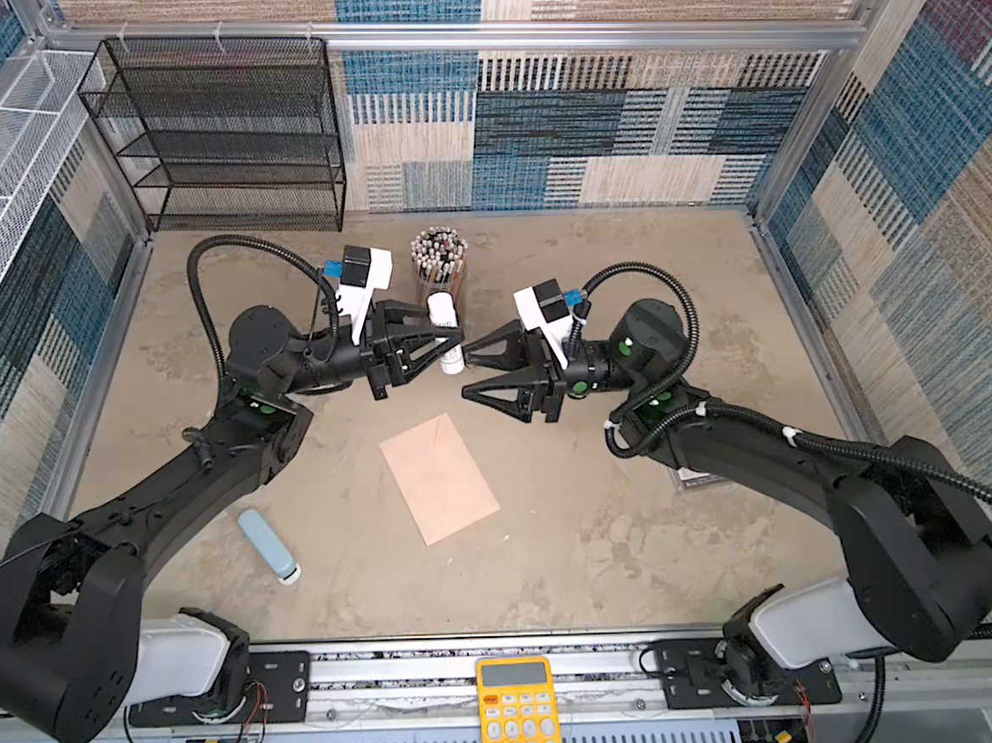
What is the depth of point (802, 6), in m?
0.953
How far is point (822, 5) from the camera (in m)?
0.952
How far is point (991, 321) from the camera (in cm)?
76.4
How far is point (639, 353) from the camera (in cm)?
62.9
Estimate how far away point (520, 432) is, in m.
0.938
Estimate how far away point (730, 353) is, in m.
1.032
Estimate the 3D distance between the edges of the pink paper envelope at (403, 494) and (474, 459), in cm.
10.9
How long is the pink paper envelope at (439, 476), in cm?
15.8
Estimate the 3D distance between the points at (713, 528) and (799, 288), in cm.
51.9
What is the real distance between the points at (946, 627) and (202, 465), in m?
0.549
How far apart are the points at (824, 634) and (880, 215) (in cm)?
63.4
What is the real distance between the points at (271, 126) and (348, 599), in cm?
74.7
